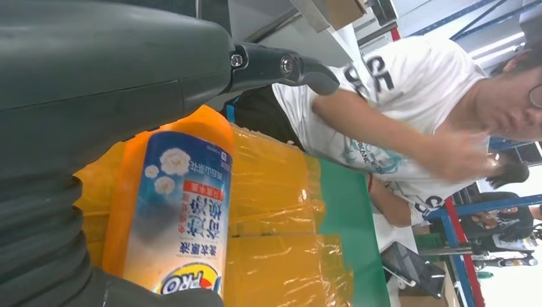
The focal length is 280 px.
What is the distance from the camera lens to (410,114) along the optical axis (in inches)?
27.10

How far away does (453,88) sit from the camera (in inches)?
25.73

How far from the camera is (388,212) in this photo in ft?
3.10

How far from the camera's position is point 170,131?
0.694 ft
